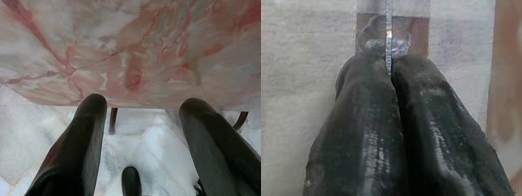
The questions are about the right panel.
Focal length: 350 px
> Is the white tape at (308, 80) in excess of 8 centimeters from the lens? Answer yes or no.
yes
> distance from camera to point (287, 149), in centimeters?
That's 11.1 centimeters.
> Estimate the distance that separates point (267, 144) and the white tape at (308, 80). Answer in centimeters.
Looks like 2.4 centimeters.
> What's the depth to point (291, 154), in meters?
I'd say 0.113 meters.
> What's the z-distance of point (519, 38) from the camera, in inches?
I'd estimate 6.7 inches.
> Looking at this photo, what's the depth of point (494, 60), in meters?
Its depth is about 0.163 meters.
